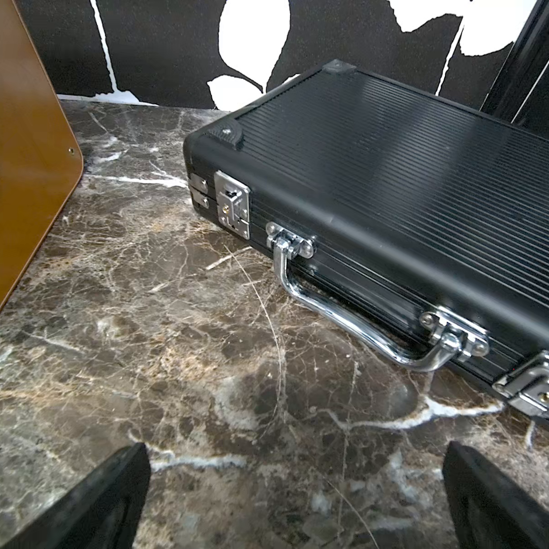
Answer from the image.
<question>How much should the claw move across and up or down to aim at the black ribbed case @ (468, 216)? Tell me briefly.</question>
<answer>Move 0.102 m right and 0.039 m up.</answer>
